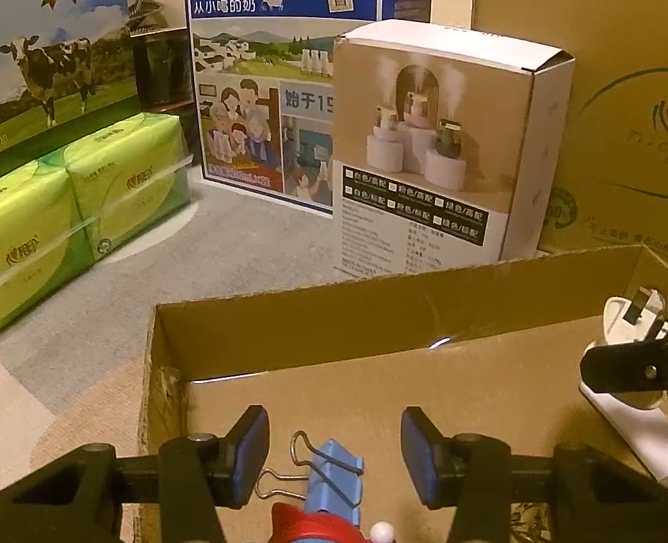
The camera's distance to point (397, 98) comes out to 27.1 cm.
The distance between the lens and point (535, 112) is 24.0 cm.
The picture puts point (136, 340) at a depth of 30.4 cm.
